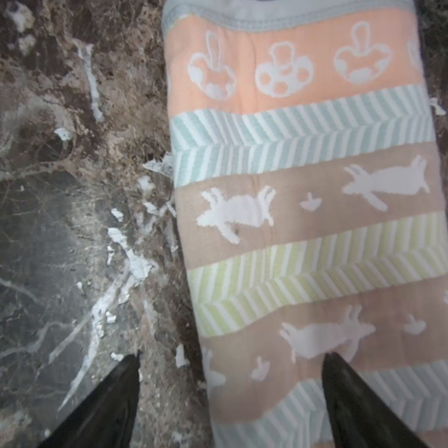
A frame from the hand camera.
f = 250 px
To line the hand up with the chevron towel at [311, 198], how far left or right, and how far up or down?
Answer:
Right 44 mm and up 39 mm
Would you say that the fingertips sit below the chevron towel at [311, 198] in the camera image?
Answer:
Yes
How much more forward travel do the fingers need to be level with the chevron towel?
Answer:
62 mm
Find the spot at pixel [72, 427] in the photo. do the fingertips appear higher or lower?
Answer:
Higher
